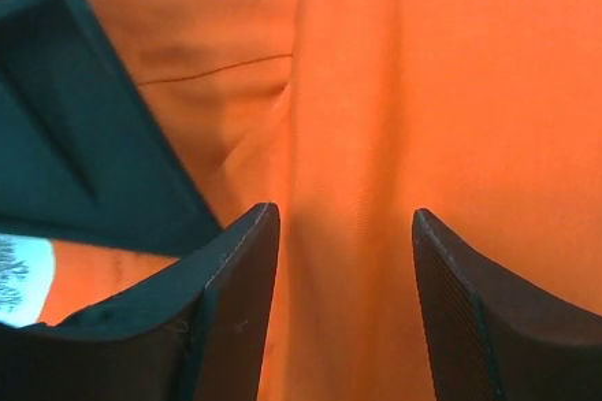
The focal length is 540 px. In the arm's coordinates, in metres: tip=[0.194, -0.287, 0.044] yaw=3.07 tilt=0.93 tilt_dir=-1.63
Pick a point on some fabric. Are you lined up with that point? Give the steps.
Fabric: at (519, 32)
Spot straight below the gripper: (342, 216)
Error right in the picture ≈ 0.051 m
Error up in the picture ≈ 0.054 m
Picture right, in the arm's axes = (cos(yaw), sin(yaw)) = (cos(3.07), sin(3.07)) = (-0.997, 0.072)
Picture up, in the arm's axes = (-sin(yaw), cos(yaw)) = (-0.072, -0.997)
Move = error right × picture right + error up × picture up = 0.051 × (-0.997, 0.072) + 0.054 × (-0.072, -0.997) = (-0.055, -0.050) m
New position = tip + move = (0.194, -0.287) + (-0.055, -0.050) = (0.139, -0.337) m
Distance to move = √((-0.055)² + (-0.050)²) = 0.074 m
Lined up (within 0.02 m)? 0.074 ≥ 0.02, so no
